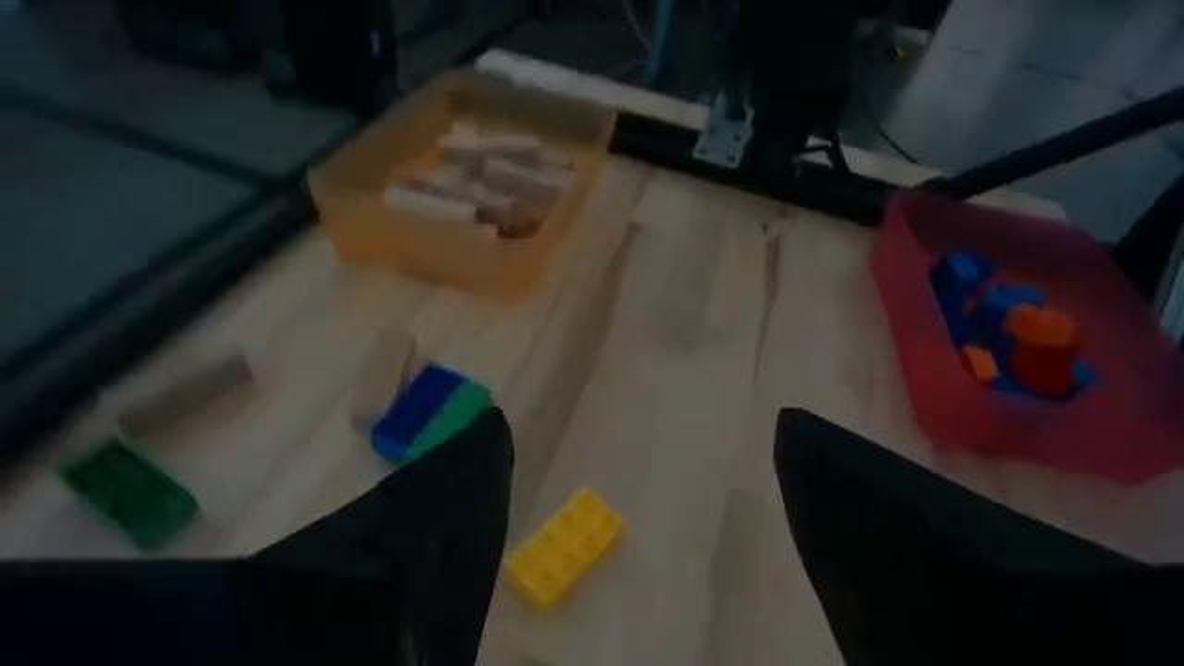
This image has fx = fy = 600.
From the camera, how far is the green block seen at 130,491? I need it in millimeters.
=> 305 mm
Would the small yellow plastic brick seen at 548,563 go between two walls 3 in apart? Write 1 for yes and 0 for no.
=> 1
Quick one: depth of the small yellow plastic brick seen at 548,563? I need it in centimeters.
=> 31.1 cm
